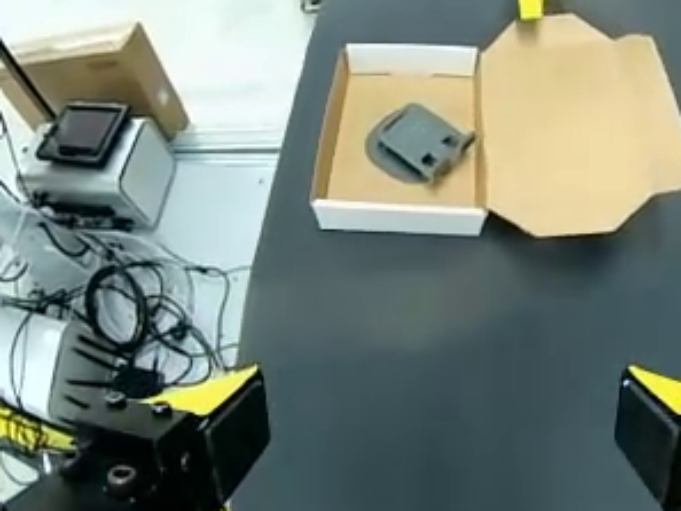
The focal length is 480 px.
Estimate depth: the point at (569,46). 16.3 inches
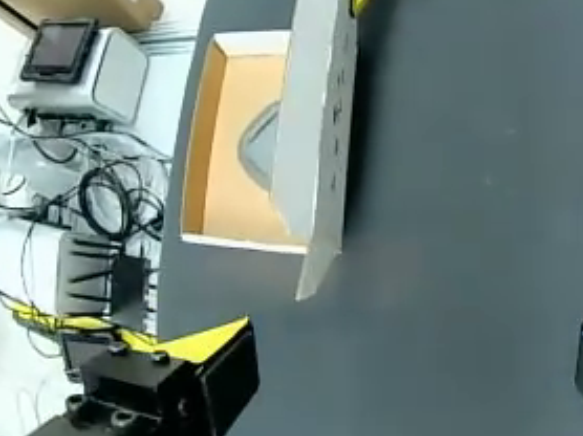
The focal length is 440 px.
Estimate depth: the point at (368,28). 16.1 inches
